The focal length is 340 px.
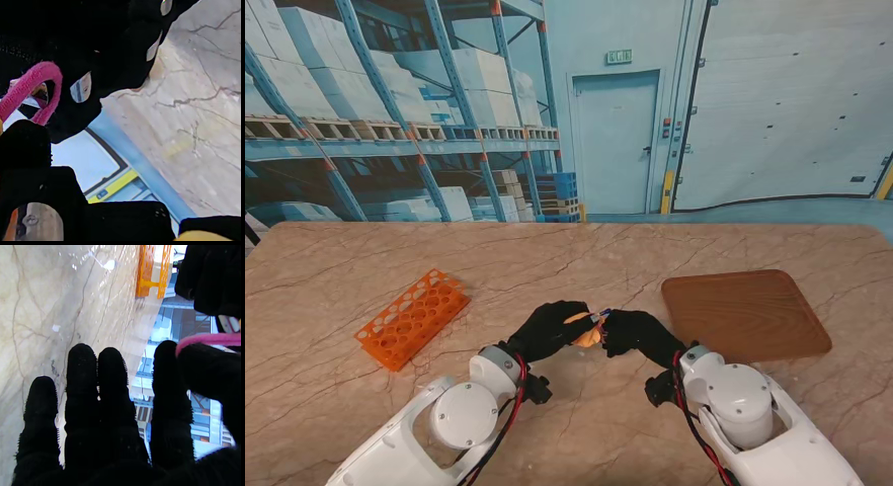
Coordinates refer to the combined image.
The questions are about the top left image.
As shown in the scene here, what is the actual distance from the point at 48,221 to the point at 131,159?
0.530m

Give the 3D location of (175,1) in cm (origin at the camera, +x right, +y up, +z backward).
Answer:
(2.5, 5.8, -18.3)

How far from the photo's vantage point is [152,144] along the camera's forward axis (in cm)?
52.3

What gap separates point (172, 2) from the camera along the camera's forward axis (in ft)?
0.598

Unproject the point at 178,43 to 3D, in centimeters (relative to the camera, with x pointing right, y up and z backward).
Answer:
(4.6, 6.2, -30.4)

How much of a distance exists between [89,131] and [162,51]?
13.49 inches

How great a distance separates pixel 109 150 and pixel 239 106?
369 millimetres

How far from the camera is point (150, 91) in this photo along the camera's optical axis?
1.365ft

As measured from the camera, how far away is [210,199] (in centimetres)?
43.4

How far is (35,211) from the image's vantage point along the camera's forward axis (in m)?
0.073

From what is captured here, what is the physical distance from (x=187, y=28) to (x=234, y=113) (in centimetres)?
7.6

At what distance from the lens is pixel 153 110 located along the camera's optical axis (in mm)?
442

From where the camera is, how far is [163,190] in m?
0.555

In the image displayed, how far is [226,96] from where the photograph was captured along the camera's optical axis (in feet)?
0.927

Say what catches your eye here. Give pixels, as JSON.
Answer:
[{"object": "pink band", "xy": [26, 89]}]
